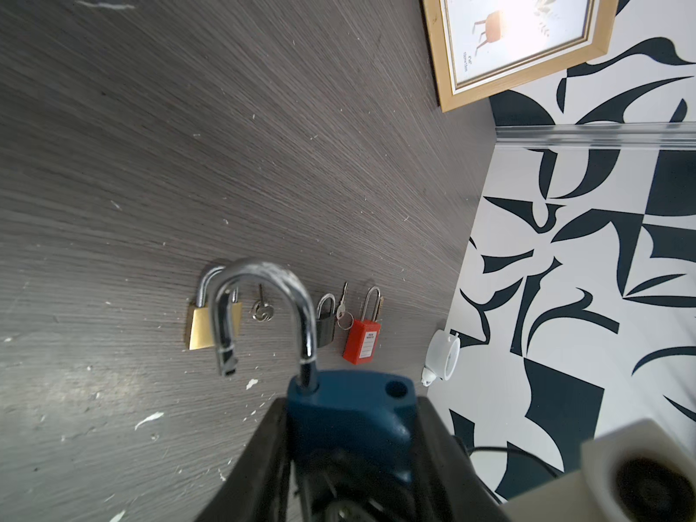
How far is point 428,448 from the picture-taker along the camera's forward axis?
0.07 m

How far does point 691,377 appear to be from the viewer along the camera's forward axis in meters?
0.50

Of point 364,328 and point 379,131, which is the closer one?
point 379,131

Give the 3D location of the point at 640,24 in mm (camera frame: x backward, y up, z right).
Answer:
(-418, 328, 433)

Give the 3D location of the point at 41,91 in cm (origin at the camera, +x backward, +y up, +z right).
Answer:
(-12.2, 6.8, -13.1)

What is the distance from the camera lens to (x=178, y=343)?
0.635ft

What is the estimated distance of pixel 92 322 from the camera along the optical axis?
0.15 m

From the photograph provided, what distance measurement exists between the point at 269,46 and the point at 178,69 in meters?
0.07

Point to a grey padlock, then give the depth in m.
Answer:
(325,321), 0.294 m

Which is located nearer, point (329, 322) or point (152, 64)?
point (152, 64)

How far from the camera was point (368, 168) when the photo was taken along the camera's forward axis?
0.31 meters

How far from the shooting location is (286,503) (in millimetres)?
85

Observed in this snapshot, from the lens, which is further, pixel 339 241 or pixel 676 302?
pixel 676 302

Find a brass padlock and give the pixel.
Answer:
[204, 326]

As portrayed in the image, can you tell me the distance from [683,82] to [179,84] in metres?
0.75

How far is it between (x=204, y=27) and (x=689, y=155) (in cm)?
83.5

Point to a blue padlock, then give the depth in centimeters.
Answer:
[349,420], 8.2 centimeters

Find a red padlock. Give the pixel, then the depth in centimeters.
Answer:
(363, 340), 34.5 centimeters

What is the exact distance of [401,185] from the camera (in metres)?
0.38

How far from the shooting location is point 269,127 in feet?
0.69

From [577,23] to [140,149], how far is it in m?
0.46
